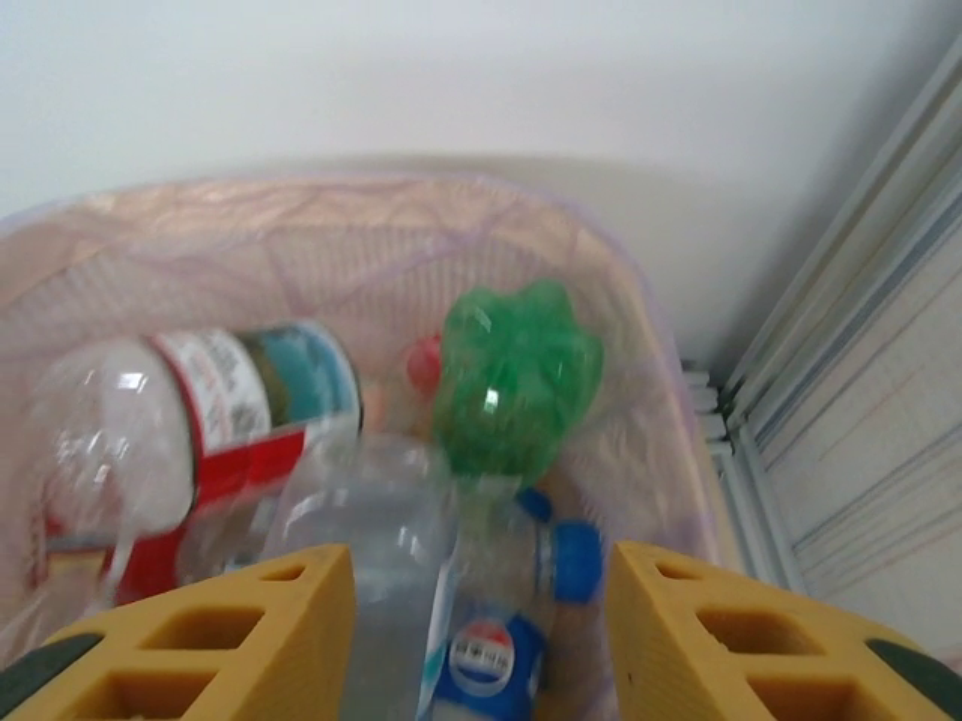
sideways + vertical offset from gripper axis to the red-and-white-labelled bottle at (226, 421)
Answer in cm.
Shift 7.7 centimetres left and 2.5 centimetres down.

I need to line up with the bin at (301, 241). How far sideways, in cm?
7.9 centimetres left, approximately.

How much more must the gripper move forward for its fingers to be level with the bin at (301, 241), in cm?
18.0 centimetres from the fingertips.

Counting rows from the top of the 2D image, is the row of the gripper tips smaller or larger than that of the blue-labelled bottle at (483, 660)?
The row number is smaller for the gripper tips.

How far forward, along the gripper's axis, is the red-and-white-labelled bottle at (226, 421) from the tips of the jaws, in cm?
The red-and-white-labelled bottle at (226, 421) is 8.1 centimetres ahead.

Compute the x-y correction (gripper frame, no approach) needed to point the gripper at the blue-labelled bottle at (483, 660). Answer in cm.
The gripper should go 0.1 centimetres right and 14.3 centimetres down.

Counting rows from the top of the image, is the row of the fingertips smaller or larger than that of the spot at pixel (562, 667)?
The row number is smaller for the fingertips.

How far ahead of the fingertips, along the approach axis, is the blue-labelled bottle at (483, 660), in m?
0.088 metres forward.

